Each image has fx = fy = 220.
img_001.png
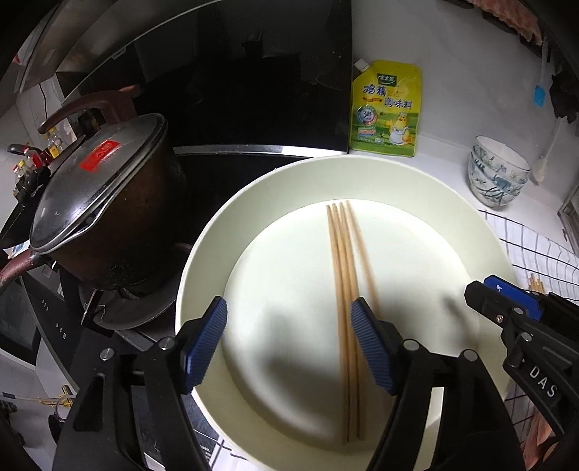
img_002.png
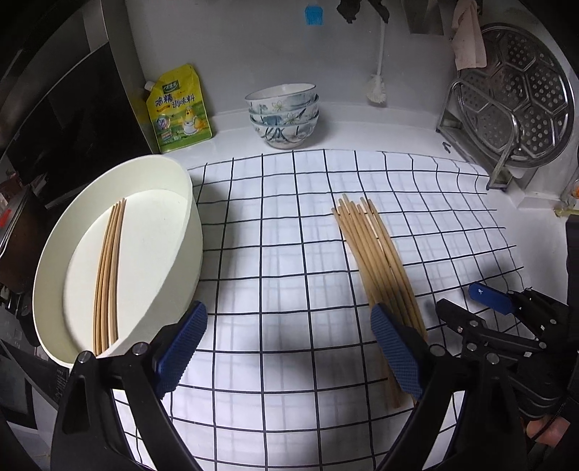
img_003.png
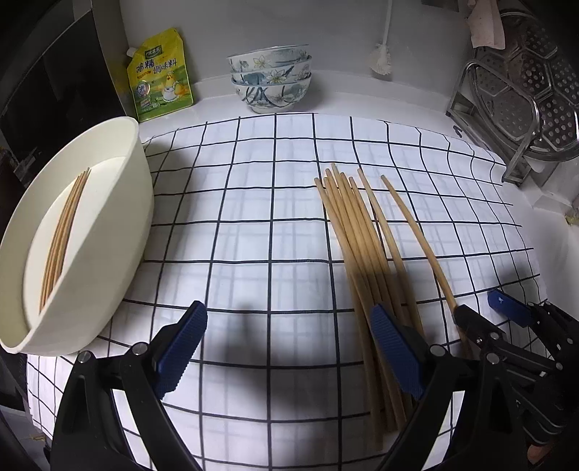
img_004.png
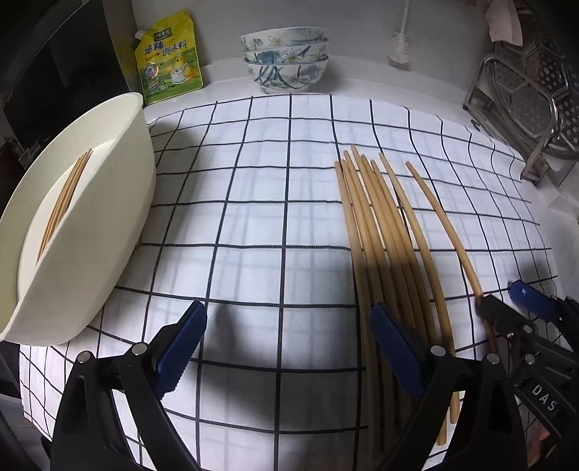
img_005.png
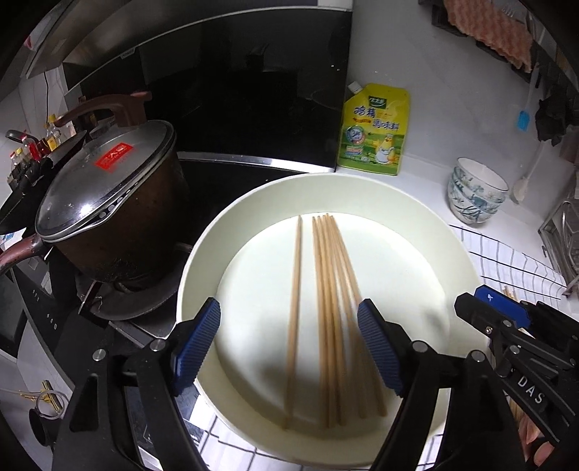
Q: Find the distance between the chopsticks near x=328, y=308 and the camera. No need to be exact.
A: 8 inches
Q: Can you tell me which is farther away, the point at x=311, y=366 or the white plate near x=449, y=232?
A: The white plate near x=449, y=232
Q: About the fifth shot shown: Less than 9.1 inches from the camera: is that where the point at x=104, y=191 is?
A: Yes
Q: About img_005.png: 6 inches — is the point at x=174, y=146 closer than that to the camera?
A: No
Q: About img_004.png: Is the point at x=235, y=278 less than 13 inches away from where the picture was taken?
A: Yes
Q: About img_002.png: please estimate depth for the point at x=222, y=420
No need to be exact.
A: 6 inches
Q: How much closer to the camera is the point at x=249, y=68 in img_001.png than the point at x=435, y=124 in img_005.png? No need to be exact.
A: 2 inches
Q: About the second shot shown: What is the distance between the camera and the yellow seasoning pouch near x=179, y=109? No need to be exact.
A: 14 inches
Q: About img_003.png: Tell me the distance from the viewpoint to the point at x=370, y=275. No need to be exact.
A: 6 inches
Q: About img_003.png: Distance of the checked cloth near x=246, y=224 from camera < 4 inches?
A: No
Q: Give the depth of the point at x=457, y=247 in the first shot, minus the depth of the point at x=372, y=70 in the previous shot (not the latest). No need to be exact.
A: -4 inches
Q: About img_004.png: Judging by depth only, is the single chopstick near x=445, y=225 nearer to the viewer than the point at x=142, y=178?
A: No
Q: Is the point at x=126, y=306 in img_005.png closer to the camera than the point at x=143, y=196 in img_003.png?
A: No
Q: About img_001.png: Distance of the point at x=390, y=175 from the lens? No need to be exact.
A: 9 inches
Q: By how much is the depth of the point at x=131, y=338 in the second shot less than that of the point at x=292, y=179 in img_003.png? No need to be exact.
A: 4 inches
